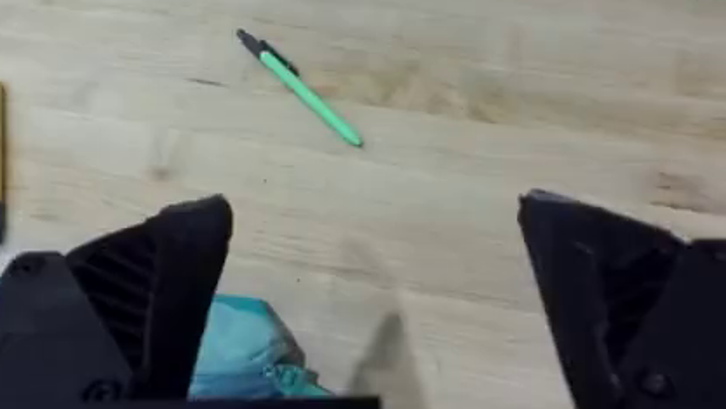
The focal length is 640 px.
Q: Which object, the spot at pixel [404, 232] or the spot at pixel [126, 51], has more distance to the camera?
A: the spot at pixel [126, 51]
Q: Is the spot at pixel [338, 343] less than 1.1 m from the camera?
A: yes
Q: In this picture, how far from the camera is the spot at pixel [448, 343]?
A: 0.435 m
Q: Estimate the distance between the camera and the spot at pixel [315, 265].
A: 0.461 m
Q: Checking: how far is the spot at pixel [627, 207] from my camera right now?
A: 0.451 m
